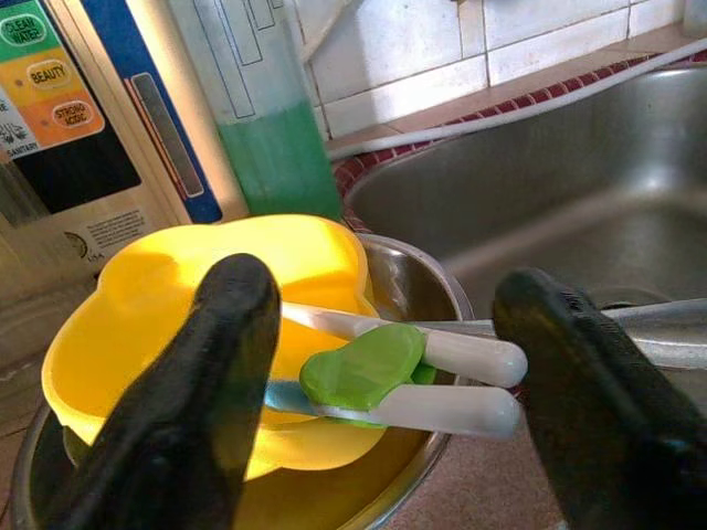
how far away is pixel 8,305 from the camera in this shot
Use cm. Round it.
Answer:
About 24 centimeters
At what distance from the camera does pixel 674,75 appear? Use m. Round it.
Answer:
About 0.44 meters
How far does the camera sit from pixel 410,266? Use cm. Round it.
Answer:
About 19 centimeters
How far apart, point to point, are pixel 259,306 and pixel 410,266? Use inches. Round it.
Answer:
About 5 inches
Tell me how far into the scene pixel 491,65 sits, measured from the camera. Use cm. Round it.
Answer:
About 49 centimeters
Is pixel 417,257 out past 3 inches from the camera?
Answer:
Yes
